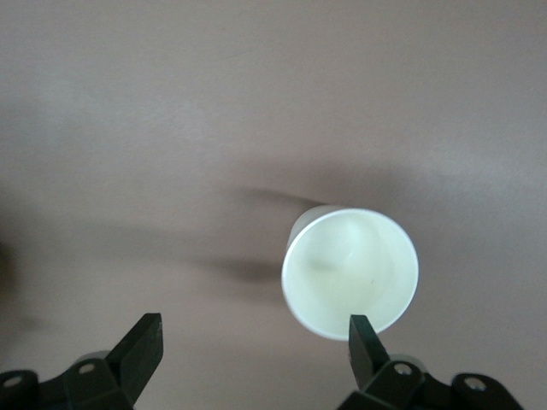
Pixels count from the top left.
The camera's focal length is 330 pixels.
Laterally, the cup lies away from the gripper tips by 2.7 in to the right.
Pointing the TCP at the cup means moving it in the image up.
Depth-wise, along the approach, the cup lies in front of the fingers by 3.8 in.
